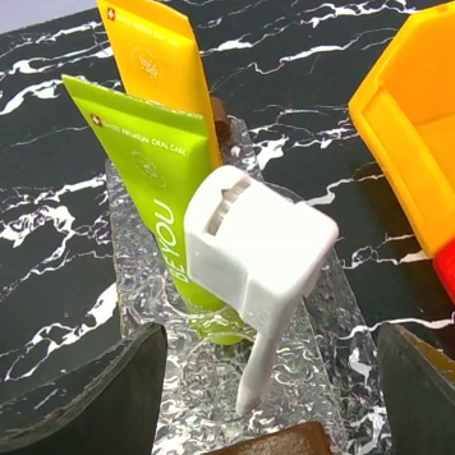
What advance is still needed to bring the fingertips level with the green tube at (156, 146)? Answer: 0.034 m
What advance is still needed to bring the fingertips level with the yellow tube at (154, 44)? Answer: 0.082 m
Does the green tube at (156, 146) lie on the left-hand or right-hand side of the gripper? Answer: Left
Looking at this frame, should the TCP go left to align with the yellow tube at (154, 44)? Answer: Yes
